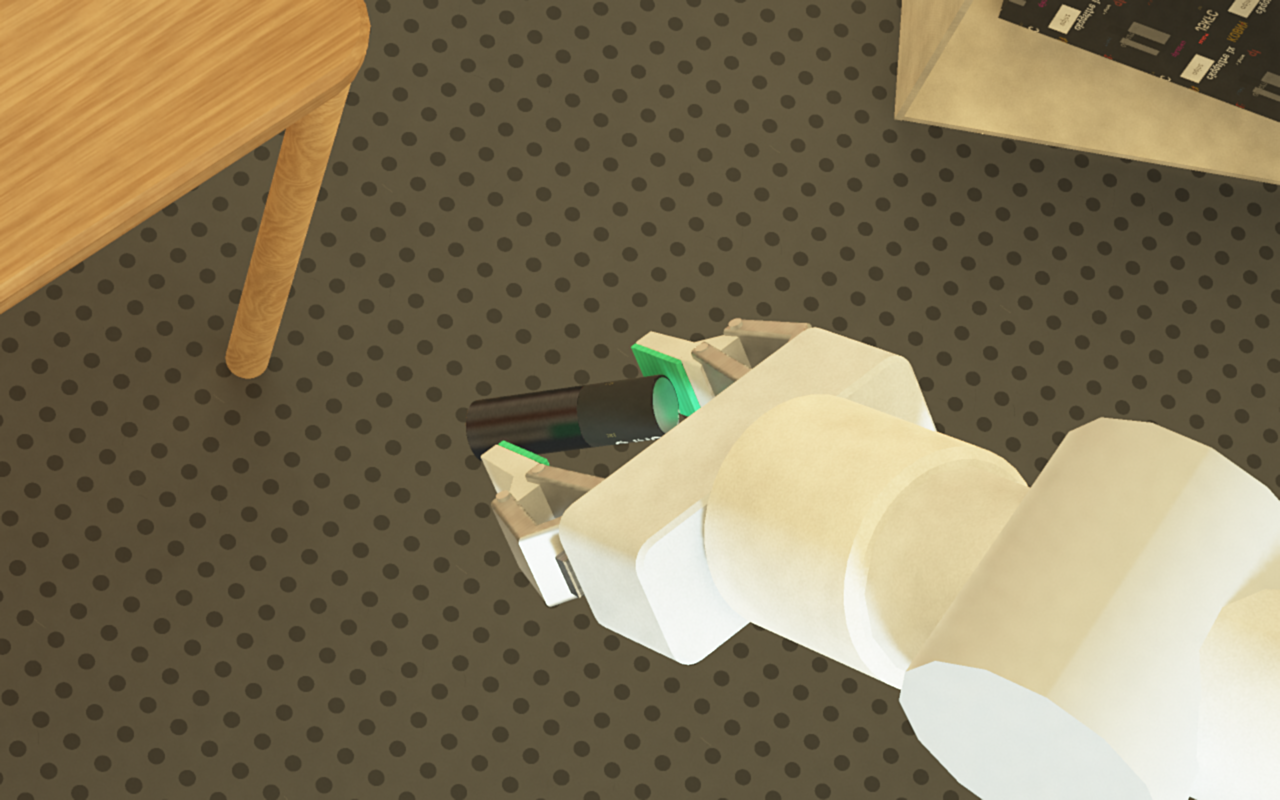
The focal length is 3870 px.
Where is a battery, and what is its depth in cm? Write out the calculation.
Position in the image: (575, 416)
Opposite edges: (466, 433), (678, 403)
Apparent span = √((678 - 466)² + (433 - 403)²) = 214 px
Actual span ≈ 7.3 cm
Depth = focal length × actual span / apparent span = 3870 × 7.3 / 214 = 132.0 cm
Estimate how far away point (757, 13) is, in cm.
269.6
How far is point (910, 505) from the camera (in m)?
1.112
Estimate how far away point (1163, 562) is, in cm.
104.5
